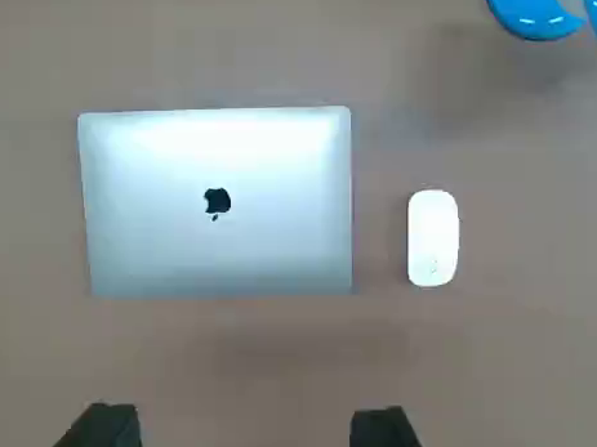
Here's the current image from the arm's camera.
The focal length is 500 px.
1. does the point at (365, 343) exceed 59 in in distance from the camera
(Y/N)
N
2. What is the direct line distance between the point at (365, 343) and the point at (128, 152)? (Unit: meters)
~0.357 m
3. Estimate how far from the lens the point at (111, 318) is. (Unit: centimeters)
~58.3 cm
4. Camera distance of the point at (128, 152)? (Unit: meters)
~0.561 m
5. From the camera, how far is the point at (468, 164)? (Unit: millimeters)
~589 mm
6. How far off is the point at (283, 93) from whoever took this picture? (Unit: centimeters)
~57.1 cm
